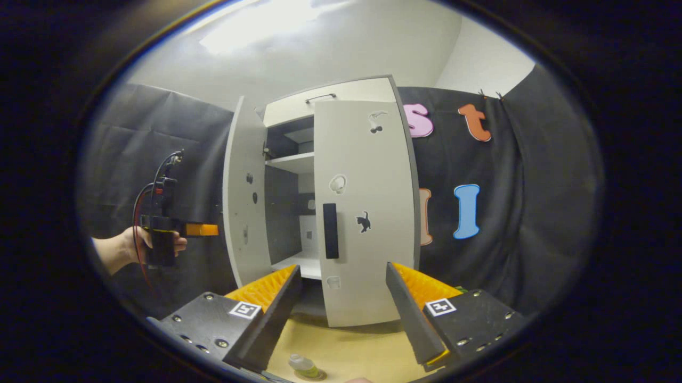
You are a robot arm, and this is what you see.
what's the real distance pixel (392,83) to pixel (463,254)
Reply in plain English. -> The distance from pixel (392,83) to pixel (463,254) is 947 mm.
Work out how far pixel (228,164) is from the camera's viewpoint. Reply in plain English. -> Relative to the camera, pixel (228,164) sits at a depth of 363 mm.
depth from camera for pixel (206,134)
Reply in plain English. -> In this image, the depth of pixel (206,134) is roughly 681 mm.
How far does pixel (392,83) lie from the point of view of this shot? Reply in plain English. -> In this image, the depth of pixel (392,83) is roughly 459 mm.
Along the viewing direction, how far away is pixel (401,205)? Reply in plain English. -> Pixel (401,205) appears at a camera distance of 395 mm.
